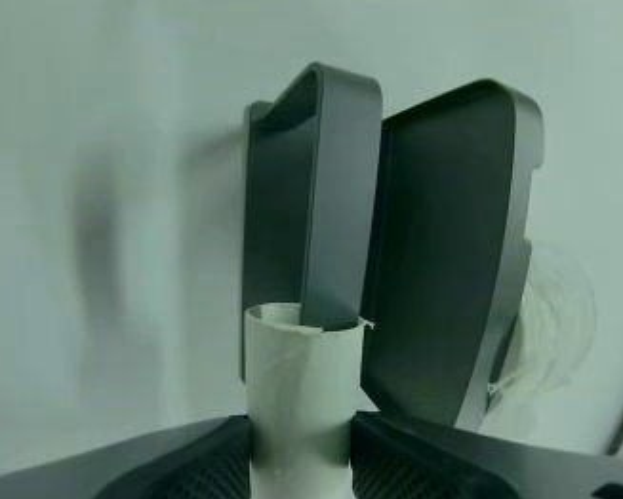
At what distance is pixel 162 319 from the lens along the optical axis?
0.441 feet

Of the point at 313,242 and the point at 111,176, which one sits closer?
the point at 313,242

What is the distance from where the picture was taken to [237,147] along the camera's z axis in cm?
13.8

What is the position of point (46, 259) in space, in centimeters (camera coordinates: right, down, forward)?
(-12.6, 0.2, 10.7)

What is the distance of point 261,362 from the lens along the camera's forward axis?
0.257 feet

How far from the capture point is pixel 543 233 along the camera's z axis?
9.98 inches

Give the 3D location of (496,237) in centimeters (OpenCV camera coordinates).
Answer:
(6.6, -0.6, 9.5)

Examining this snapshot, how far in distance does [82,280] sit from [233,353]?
8.9 cm

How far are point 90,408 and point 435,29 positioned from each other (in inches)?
12.85

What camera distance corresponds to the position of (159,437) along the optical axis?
0.059m

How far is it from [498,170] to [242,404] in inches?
6.99

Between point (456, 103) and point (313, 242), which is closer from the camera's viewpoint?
point (313, 242)

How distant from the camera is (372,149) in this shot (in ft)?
0.263

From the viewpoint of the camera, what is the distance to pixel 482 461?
48 mm

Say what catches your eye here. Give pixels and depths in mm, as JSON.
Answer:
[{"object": "bare cardboard core", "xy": [298, 372], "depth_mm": 75}]

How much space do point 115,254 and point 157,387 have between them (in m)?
0.078

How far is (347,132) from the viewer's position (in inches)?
3.04

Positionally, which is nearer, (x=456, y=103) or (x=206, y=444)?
(x=206, y=444)
